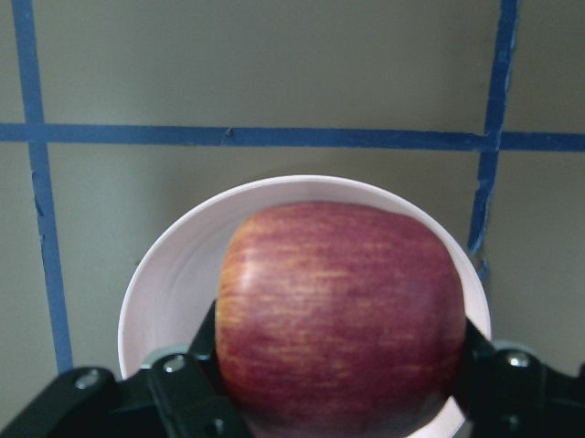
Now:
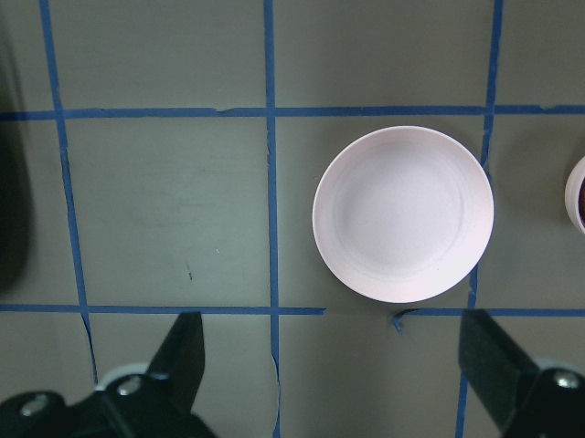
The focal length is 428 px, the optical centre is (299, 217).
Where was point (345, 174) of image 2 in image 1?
[188, 266]
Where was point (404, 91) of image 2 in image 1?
[312, 100]
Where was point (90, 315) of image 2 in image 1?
out of view
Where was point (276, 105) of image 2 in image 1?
[45, 121]
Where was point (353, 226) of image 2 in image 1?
hidden
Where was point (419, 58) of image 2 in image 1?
[343, 32]
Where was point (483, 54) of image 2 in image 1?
[479, 29]
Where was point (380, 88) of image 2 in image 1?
[263, 90]
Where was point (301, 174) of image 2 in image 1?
[107, 258]
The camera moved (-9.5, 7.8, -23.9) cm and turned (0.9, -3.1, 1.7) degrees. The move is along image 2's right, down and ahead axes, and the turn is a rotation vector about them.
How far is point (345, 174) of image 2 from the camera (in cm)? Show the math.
Same point in image 1: (188, 266)
Lens distortion: small
With the camera's turn undone = (188, 266) rotated by (-0.9, 3.1, -1.7) degrees = (214, 275)
Shift in x = 214 - 345 = -131 px
Pixels from centre = 214 - 299 = -85 px
Depth = (focal length * move right - pixels from centre * move ahead) / shift = (428 * (-9.5) - (-85) * (-23.9)) / (-131) = (-4066 - 2031.5) / (-131) = -6097.5 / (-131) = 46.5 cm
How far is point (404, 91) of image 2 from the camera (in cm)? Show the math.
Same point in image 1: (312, 100)
Lens distortion: small
With the camera's turn undone = (312, 100) rotated by (-0.9, 3.1, -1.7) degrees = (332, 106)
Shift in x = 332 - 404 = -72 px
Pixels from centre = 332 - 299 = 33 px
Depth = (focal length * move right - pixels from centre * move ahead) / shift = (428 * (-9.5) - 33 * (-23.9)) / (-72) = (-4066 - (-788.7)) / (-72) = -3277.3 / (-72) = 45.5 cm
